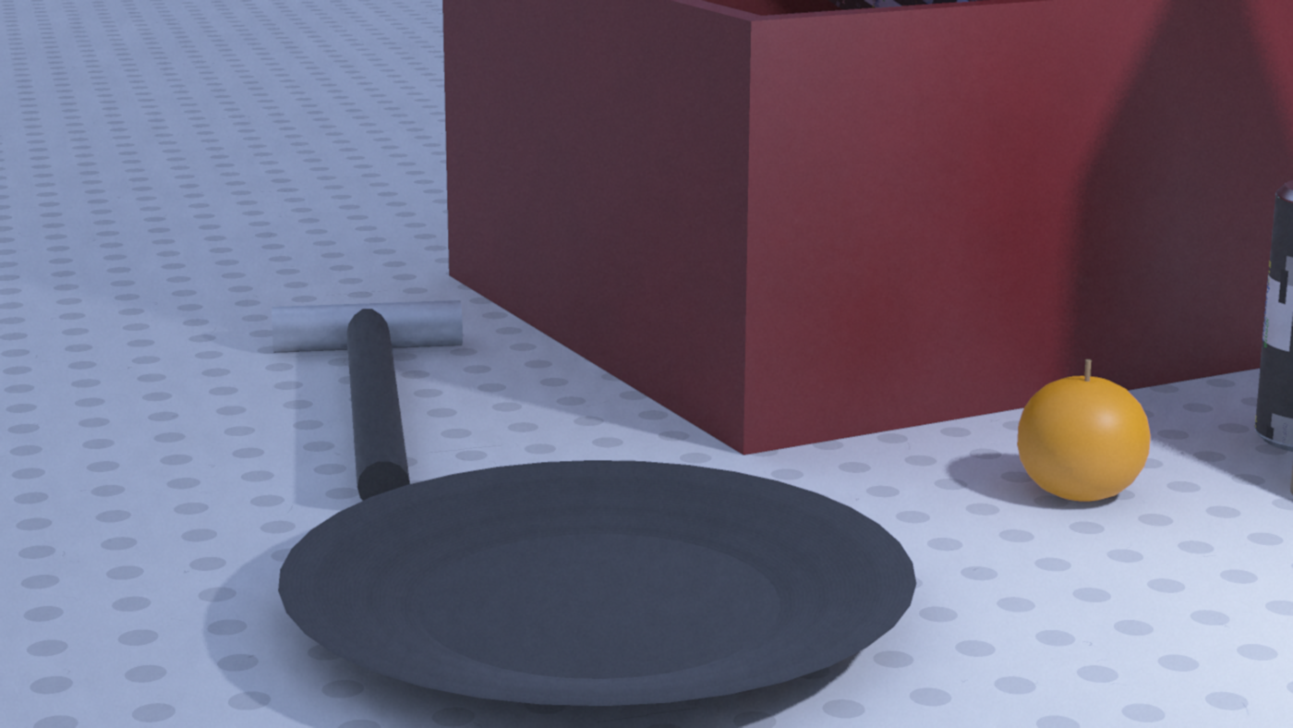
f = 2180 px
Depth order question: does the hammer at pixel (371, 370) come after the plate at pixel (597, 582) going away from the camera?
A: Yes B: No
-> A: Yes
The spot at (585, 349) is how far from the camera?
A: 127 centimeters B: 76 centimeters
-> A: 127 centimeters
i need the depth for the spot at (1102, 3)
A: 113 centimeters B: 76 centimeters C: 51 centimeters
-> A: 113 centimeters
